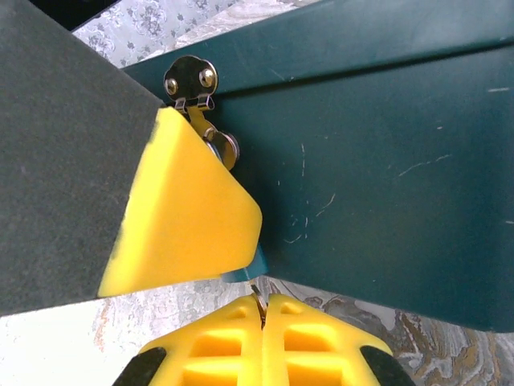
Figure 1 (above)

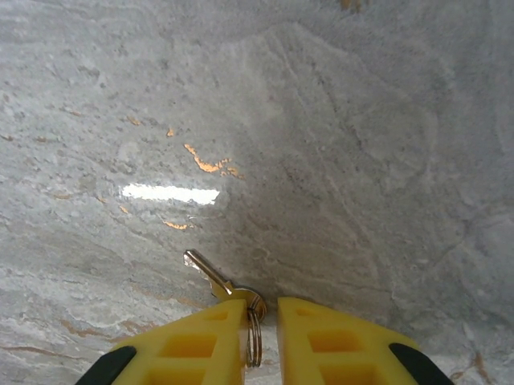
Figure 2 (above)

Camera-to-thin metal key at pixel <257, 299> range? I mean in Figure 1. The camera is 88 mm from the thin metal key at pixel <257, 299>.
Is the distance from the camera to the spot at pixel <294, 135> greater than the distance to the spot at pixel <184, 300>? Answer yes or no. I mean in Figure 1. No
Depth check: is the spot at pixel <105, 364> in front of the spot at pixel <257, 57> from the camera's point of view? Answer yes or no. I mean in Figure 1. No
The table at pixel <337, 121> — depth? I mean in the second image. 65 mm.
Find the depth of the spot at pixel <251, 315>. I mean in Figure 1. It's about 78 mm away.
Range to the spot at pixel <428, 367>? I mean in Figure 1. 137 mm.
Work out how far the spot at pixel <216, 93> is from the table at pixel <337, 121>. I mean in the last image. About 26 mm apart.
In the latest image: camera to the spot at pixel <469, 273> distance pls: 75 mm or so.
